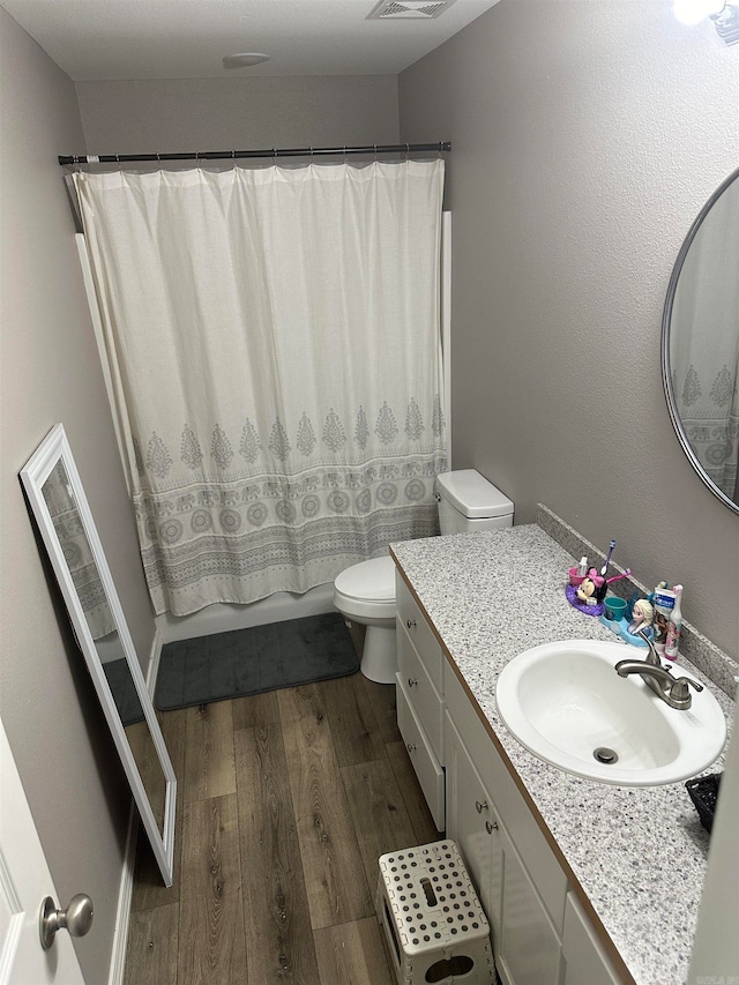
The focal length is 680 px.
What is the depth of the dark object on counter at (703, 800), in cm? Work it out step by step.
Opposite edges: (718, 773), (708, 834)
Actual size ≈ 10.6 cm
Size in the image = √((718 − 708)² + (834 − 773)²) = 62 px
Distance = focal length × actual size ÷ size in the image = 680 × 10.6 ÷ 62 = 116.3 cm
